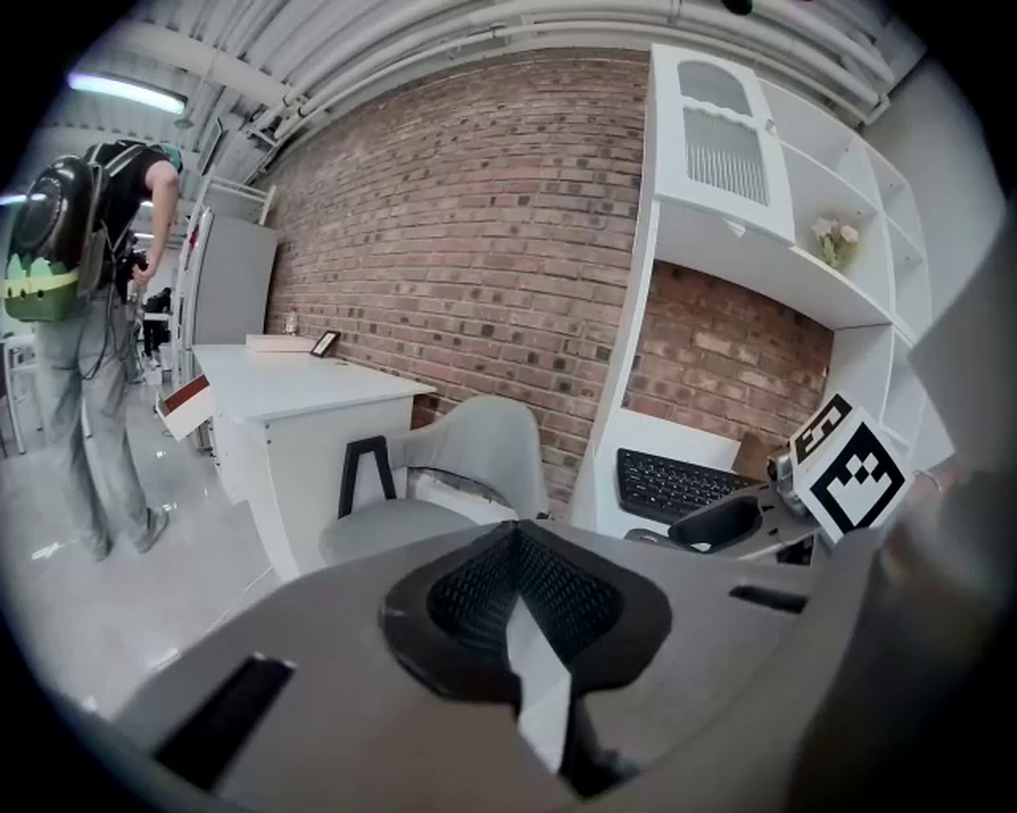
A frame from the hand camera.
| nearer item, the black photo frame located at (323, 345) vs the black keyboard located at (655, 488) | black keyboard |
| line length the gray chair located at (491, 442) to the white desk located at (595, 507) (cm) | 43.6 |
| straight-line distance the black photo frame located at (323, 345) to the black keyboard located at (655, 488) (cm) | 133.4 |
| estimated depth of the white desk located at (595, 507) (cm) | 28.5 |
